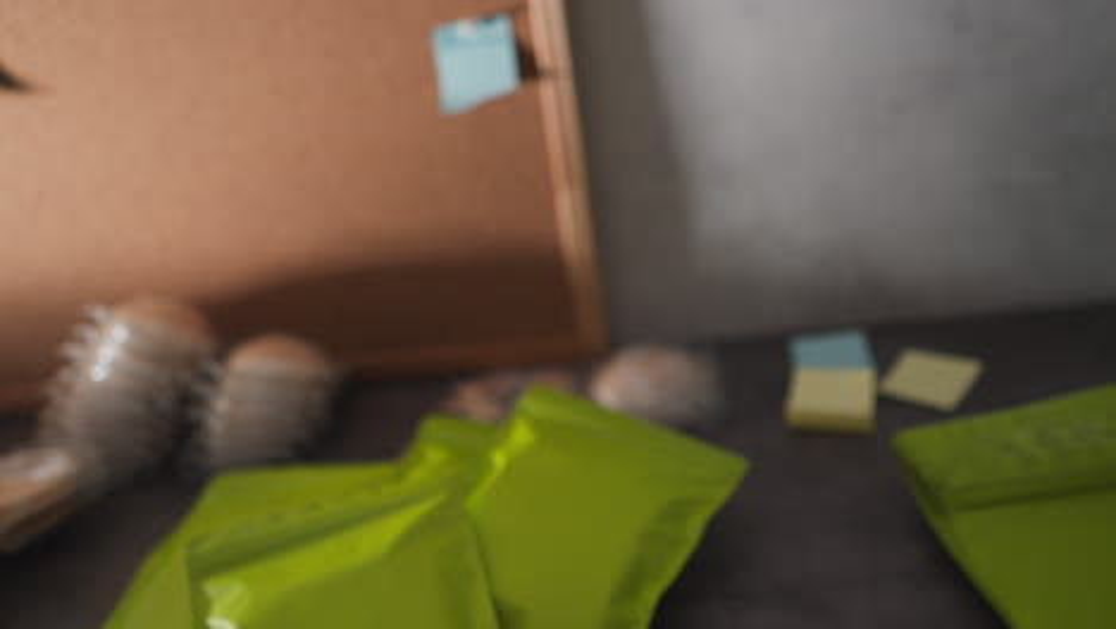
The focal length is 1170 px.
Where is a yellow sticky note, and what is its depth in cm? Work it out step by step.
Location: (931, 380)
Edges: (883, 382), (978, 375)
Apparent size = sqrt((978 - 883)^2 + (382 - 375)^2) = 95 px
Physical size: about 8.7 cm
Depth = focal length * physical size / apparent size = 1170 * 8.7 / 95 = 107.1 cm
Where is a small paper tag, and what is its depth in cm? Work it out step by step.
Location: (475, 63)
Edges: (451, 113), (497, 15)
Apparent size = sqrt((497 - 451)^2 + (113 - 15)^2) = 108 px
Physical size: about 9.2 cm
Depth = focal length * physical size / apparent size = 1170 * 9.2 / 108 = 99.7 cm
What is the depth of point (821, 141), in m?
1.062
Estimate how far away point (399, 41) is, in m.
1.013
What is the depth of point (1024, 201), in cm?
107.9
